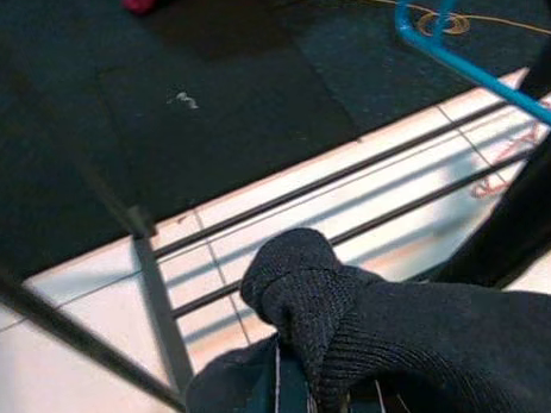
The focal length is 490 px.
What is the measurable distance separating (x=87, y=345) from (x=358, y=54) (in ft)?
3.06

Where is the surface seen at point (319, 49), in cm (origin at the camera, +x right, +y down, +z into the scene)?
(10.2, -36.6, 112.9)

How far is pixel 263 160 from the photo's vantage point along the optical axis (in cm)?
98.9

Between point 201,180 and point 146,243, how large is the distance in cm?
23.1

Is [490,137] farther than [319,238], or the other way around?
[490,137]

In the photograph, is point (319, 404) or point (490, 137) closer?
point (319, 404)

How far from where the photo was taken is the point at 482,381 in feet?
0.28

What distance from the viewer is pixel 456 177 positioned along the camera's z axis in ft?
3.09

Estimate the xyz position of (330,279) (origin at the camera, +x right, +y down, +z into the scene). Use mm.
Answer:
(11, 15, 94)

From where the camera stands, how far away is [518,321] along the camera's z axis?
0.343 ft

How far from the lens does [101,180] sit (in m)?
0.66

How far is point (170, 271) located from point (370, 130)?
495 millimetres

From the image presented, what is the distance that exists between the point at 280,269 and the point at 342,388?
2.9 centimetres

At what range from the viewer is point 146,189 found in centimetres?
97.8

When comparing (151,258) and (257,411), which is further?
(151,258)

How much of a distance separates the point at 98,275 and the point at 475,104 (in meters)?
0.85

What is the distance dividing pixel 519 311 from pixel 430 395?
35 mm

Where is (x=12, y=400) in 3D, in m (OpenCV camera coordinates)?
(-0.456, 0.337, 0.824)

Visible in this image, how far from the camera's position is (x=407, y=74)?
106.2 centimetres

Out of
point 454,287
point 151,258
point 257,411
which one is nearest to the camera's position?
point 257,411

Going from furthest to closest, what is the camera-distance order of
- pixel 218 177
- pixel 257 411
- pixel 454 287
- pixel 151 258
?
pixel 218 177, pixel 151 258, pixel 454 287, pixel 257 411

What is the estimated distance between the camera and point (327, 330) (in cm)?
8.4

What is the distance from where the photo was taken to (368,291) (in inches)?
3.71
